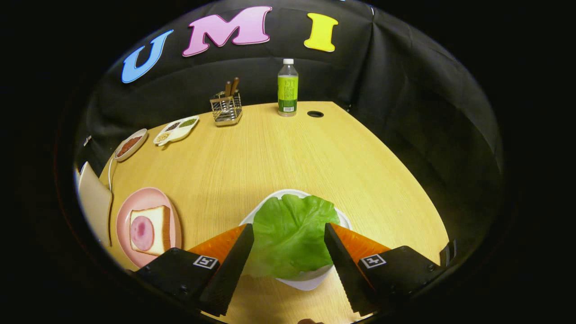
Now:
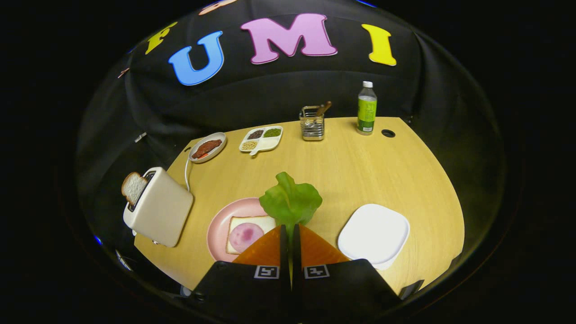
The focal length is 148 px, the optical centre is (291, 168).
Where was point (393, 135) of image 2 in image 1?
[321, 115]
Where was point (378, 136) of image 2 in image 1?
[302, 117]
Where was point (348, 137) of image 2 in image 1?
[266, 119]
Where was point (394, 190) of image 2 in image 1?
[319, 170]
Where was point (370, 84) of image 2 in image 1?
[290, 61]
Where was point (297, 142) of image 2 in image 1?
[210, 129]
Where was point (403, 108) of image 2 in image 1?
[342, 98]
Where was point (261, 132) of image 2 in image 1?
[178, 124]
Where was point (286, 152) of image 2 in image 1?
[195, 140]
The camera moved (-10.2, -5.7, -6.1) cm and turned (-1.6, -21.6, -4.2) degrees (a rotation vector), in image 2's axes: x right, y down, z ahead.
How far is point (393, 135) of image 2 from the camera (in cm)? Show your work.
Match in image 1: (321, 115)
Lens distortion: too large to triangulate
Depth ≈ 44.0 cm
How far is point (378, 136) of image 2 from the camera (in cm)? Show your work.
Match in image 1: (302, 117)
Lens distortion: too large to triangulate
Depth ≈ 45.1 cm
